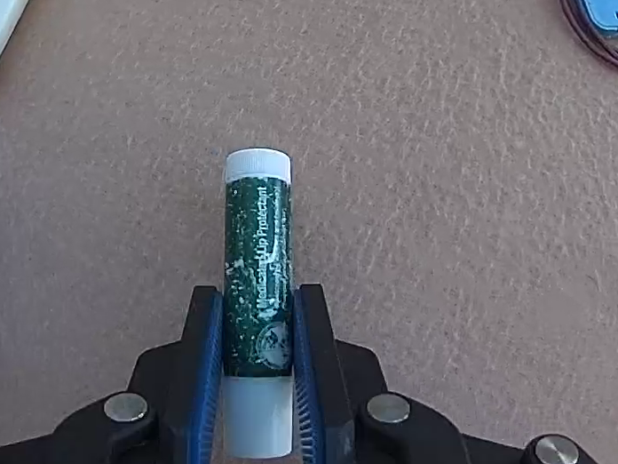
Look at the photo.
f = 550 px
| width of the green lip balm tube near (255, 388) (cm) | 1.5 |
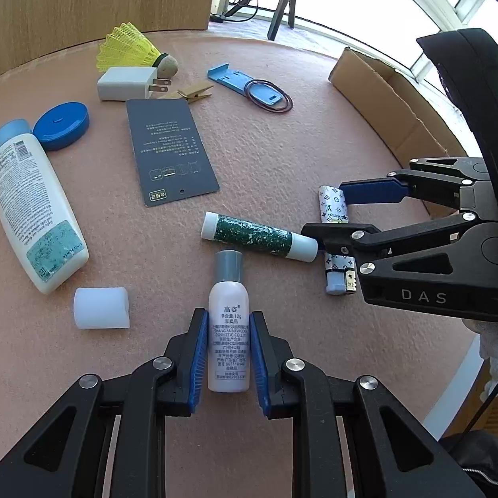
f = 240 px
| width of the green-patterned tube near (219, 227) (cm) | 1.4 |
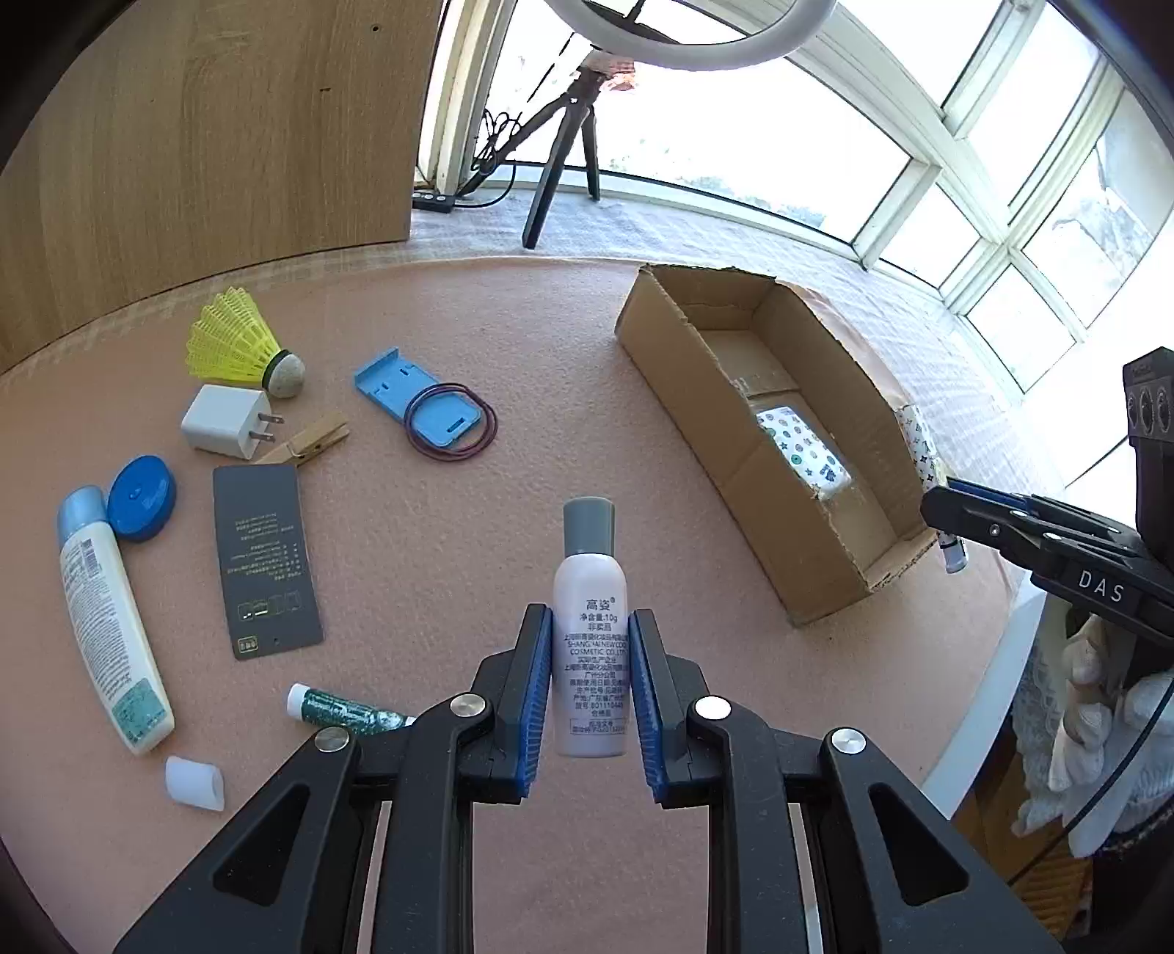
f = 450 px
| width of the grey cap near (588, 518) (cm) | 1.4 |
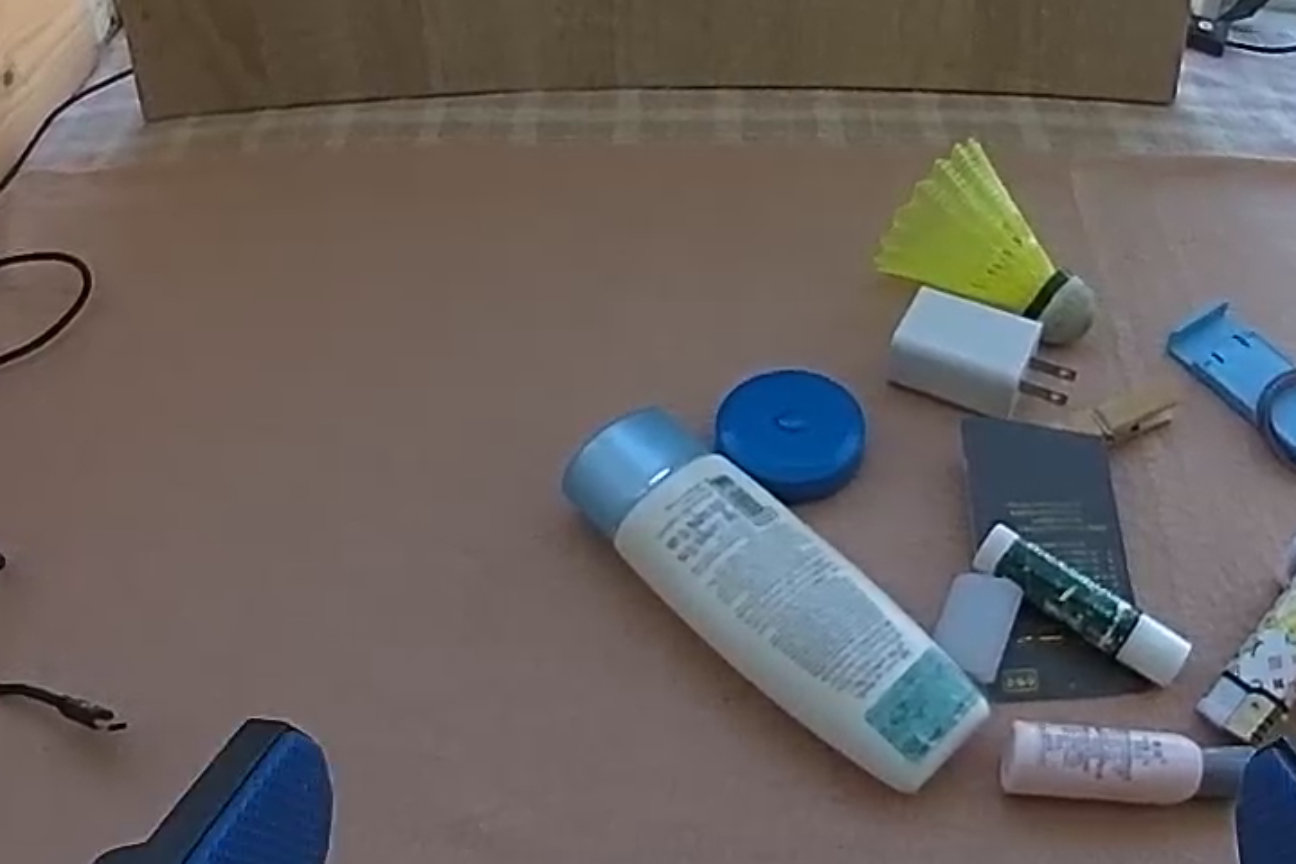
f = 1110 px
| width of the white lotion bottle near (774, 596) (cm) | 4.3 |
